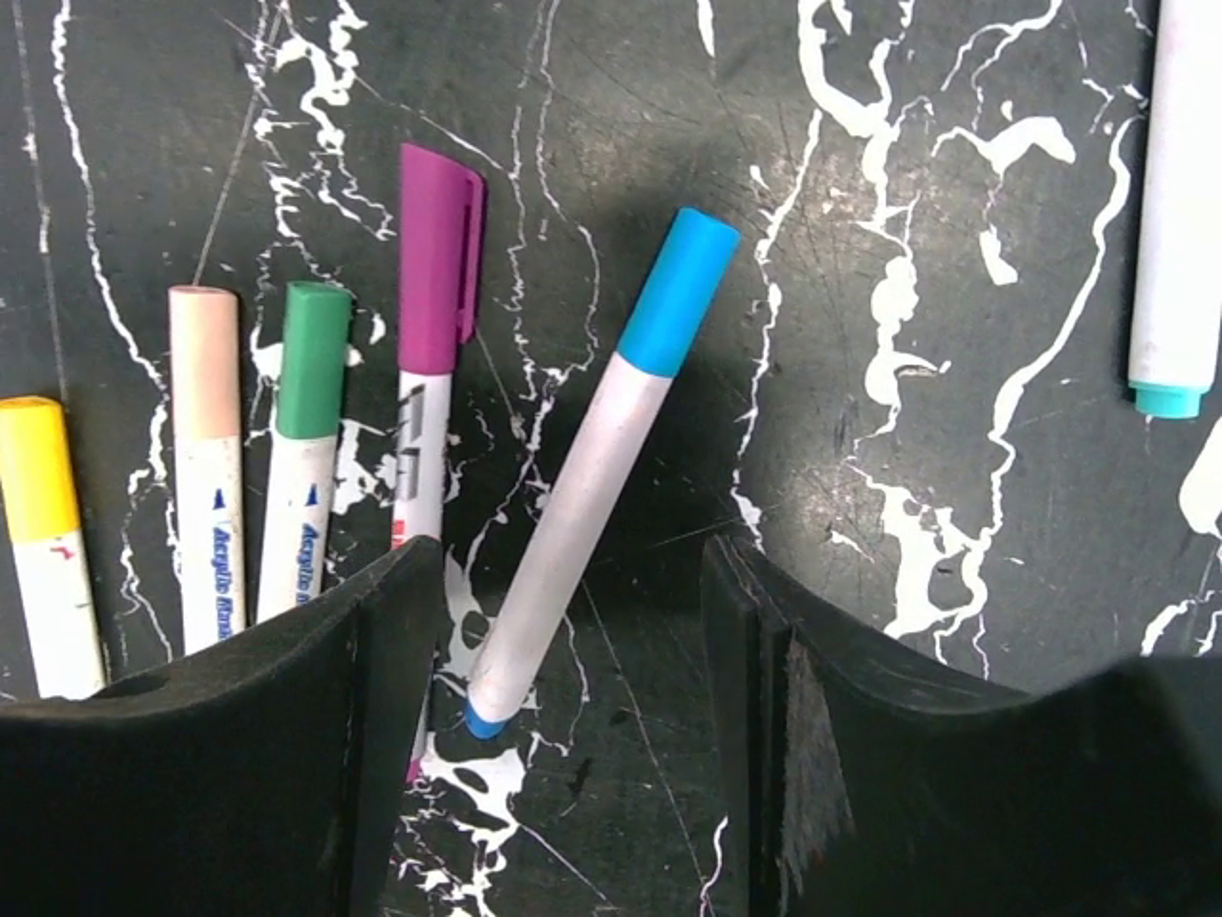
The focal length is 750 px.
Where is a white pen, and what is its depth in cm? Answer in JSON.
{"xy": [694, 258], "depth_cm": 13.6}
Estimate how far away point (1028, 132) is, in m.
0.13
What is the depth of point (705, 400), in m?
0.15
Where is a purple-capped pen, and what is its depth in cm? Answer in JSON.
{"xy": [443, 191], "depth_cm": 13.6}
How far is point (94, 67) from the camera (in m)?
0.14
